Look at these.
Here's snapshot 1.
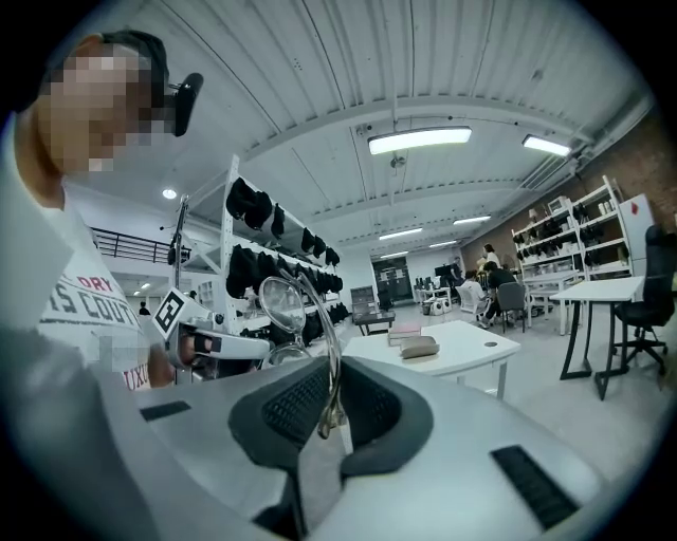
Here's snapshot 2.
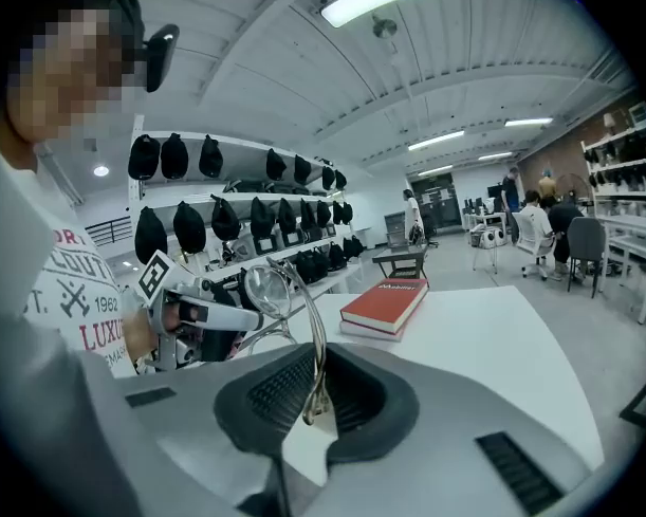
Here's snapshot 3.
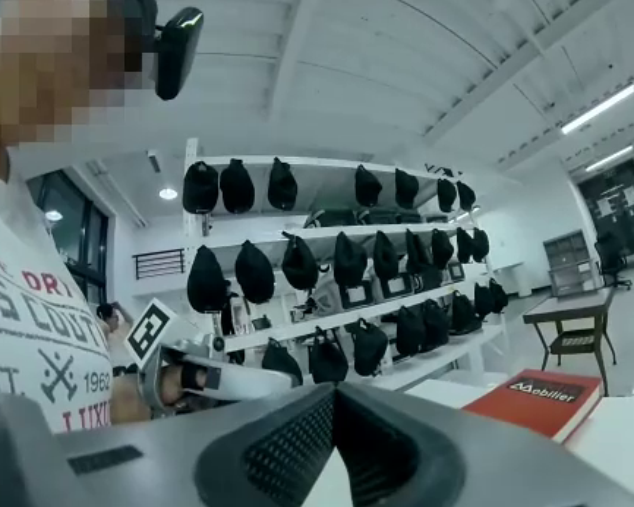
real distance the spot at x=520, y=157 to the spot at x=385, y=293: 12.5 ft.
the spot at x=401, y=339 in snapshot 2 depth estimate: 1.1 ft.
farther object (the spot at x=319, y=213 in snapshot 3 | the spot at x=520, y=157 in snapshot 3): The spot at x=520, y=157 in snapshot 3.
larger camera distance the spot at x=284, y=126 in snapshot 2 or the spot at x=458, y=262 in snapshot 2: The spot at x=458, y=262 in snapshot 2.
